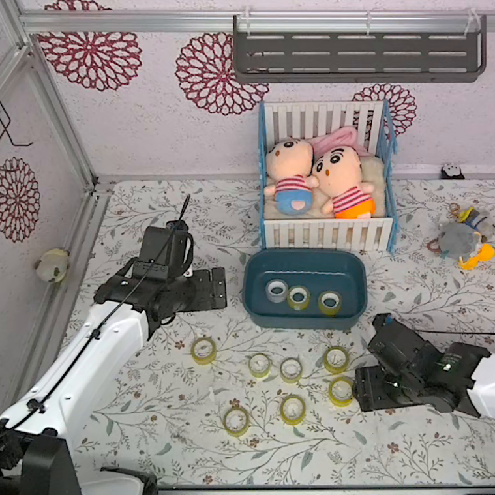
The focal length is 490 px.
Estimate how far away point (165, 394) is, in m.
0.89
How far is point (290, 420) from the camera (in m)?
0.85
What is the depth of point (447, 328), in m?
0.97
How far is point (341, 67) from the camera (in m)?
0.96
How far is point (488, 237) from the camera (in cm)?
108.9
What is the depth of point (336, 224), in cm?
102.9
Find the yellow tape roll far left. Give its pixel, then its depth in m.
(203, 350), 0.945 m
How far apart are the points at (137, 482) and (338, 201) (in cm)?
64.3
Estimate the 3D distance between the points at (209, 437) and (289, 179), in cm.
53.8
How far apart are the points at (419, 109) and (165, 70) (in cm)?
58.6
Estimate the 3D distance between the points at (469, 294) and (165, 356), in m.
0.64
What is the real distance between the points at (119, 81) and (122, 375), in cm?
62.3
